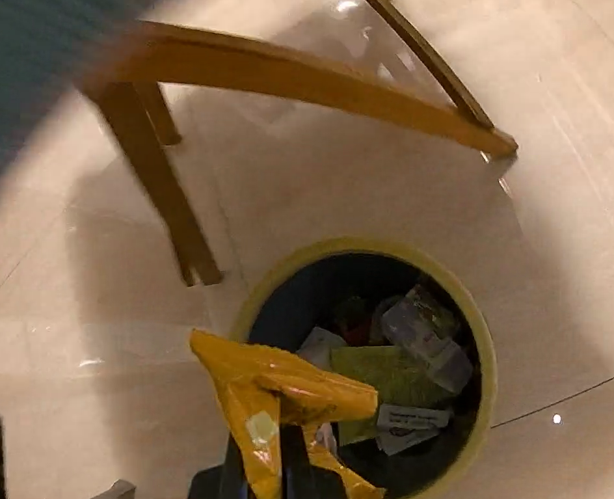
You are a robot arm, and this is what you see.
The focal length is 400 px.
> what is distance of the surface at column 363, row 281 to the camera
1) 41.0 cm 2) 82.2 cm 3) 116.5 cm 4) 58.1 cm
1
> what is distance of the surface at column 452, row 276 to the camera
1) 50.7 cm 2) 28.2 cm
2
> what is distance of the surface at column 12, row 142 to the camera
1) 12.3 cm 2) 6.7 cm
2
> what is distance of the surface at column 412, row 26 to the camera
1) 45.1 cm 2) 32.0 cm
1
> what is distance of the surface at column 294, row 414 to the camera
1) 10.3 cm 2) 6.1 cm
1
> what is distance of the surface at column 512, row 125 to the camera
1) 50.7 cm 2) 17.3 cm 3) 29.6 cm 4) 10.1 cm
1
